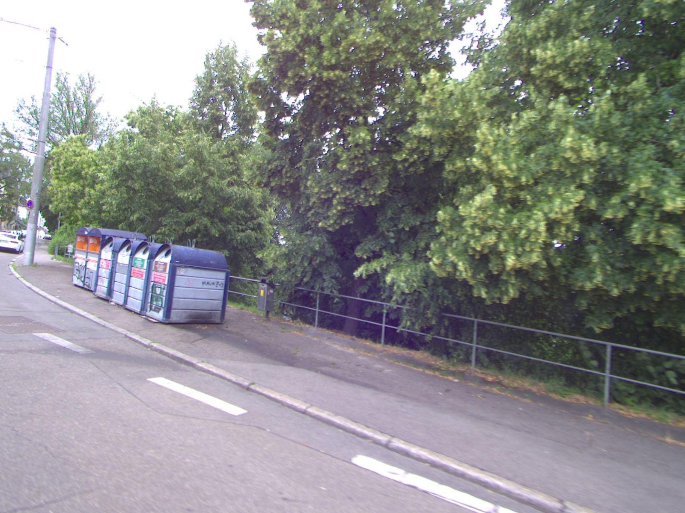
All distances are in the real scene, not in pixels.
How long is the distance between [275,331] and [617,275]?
22.1 feet

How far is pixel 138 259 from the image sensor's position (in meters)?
9.96

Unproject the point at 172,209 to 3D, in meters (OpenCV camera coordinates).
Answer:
(-6.30, -1.69, 15.36)

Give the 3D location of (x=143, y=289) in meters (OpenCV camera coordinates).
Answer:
(-4.68, 0.74, 9.66)

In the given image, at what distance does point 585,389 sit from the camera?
7735 mm

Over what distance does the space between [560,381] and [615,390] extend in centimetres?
83

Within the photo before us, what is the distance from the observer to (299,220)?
11.8m

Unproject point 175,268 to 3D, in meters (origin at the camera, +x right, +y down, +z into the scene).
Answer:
(-3.59, 0.24, 8.87)

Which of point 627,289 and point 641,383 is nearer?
point 627,289

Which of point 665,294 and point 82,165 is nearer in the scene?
point 665,294

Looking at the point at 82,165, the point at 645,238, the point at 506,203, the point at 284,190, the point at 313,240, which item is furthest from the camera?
the point at 82,165

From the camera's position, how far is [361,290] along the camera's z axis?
1035 cm

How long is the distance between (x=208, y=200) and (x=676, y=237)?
42.3 feet

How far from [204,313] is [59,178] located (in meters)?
18.2

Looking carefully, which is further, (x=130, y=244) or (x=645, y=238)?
(x=130, y=244)

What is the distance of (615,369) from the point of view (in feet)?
24.7

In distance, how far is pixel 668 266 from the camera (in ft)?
18.0

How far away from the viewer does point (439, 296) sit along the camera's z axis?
27.1 ft

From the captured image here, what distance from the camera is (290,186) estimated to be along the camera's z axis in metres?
12.2

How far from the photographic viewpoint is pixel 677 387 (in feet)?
21.3

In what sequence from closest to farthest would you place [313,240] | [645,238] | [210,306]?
[645,238]
[210,306]
[313,240]

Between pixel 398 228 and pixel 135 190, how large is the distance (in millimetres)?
9566

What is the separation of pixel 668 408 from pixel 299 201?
28.0 feet
